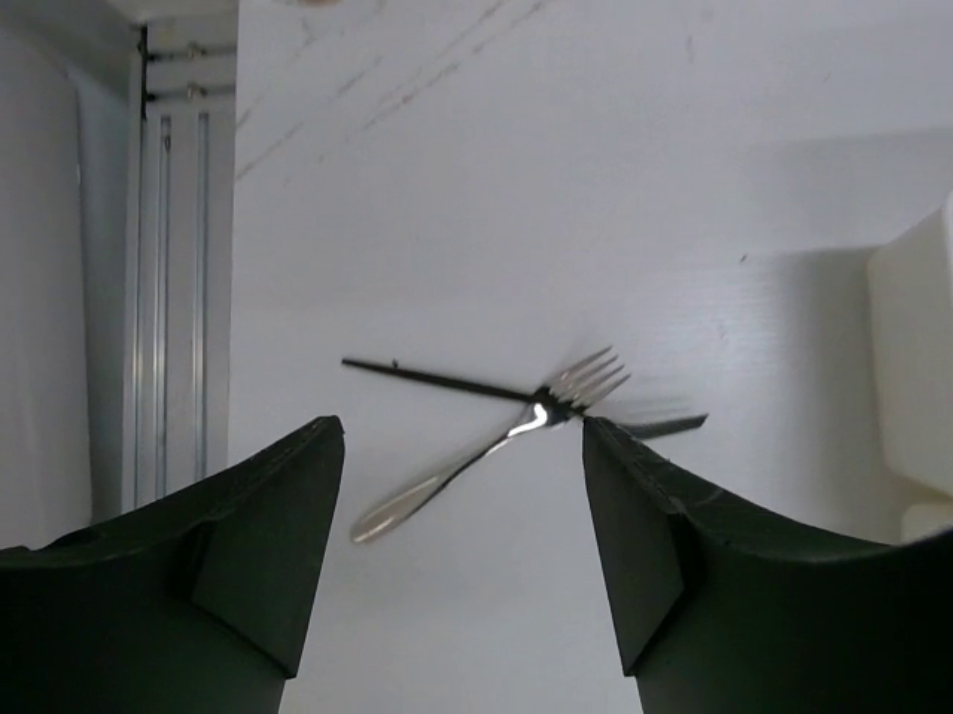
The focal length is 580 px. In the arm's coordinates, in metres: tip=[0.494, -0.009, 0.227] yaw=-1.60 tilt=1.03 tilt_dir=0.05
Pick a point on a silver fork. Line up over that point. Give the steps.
Silver fork: pixel (590, 380)
Where the gripper would land: (514, 437)
Gap right in the picture ≈ 0.045 m
Gap up in the picture ≈ 0.033 m
Picture right, in the arm's axes = (cos(yaw), sin(yaw)) = (cos(-1.60), sin(-1.60)) = (-0.029, -1.000)
Picture up, in the arm's axes = (-sin(yaw), cos(yaw)) = (1.000, -0.029)
Move = gap right * picture right + gap up * picture up = 0.045 * (-0.029, -1.000) + 0.033 * (1.000, -0.029) = (0.032, -0.046) m
New position = tip + move = (0.494, -0.009) + (0.032, -0.046) = (0.526, -0.055) m
Distance to move = sqrt(0.032^2 + (-0.046)^2) = 0.056 m
Lined up already (within 0.02 m)? 0.056 >= 0.02, so no
